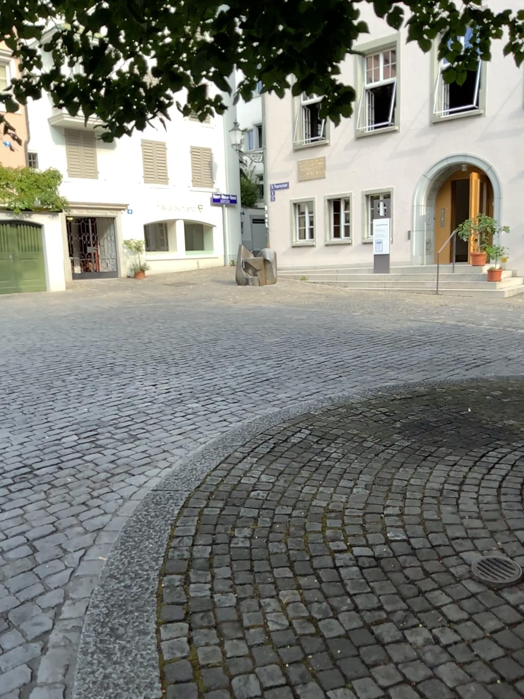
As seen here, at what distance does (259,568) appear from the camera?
2.52 m

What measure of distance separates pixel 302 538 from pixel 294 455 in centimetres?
107

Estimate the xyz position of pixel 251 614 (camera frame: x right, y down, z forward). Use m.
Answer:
(-0.05, 1.02, 2.20)

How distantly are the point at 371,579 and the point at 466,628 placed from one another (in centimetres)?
43

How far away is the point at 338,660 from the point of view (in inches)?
77.1

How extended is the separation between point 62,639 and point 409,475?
82.7 inches

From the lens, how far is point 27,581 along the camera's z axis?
8.59 feet

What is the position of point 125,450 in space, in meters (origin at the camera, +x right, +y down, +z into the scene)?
(-1.00, 0.75, 4.22)

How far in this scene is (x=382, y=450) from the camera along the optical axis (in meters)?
3.89

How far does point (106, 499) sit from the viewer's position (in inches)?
134

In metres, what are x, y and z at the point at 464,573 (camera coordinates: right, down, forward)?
(0.85, 0.96, 2.44)

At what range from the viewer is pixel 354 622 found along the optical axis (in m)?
2.15

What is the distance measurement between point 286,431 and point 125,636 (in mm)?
2384

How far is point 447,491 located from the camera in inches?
126

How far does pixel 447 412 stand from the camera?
4711 mm

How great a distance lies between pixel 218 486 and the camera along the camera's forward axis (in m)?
3.35

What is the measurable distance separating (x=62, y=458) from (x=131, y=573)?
1.88 m
